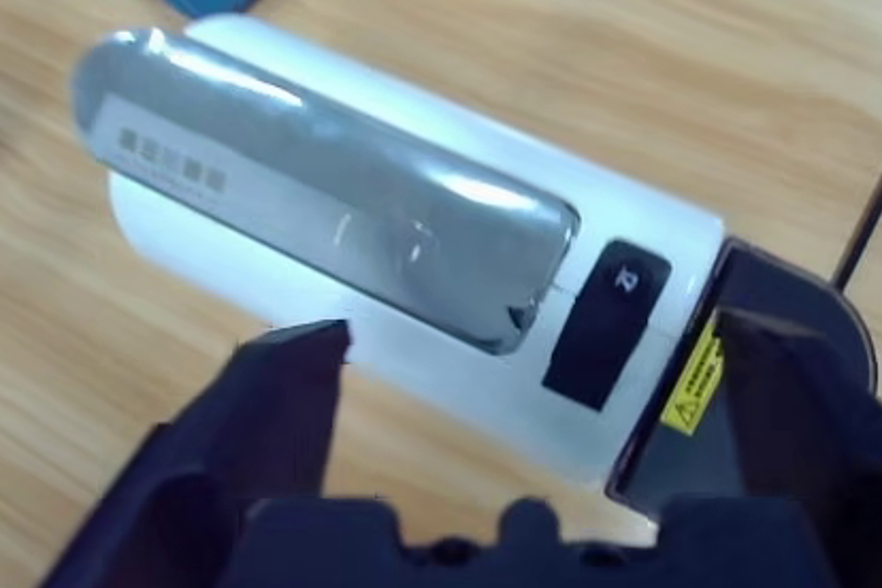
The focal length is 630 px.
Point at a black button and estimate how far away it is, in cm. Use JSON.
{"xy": [603, 329], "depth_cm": 17.9}
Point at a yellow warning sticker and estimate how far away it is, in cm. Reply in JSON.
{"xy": [704, 371], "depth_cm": 22.5}
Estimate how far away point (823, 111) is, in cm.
39.4
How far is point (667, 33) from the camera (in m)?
0.410
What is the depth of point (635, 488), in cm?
22.4
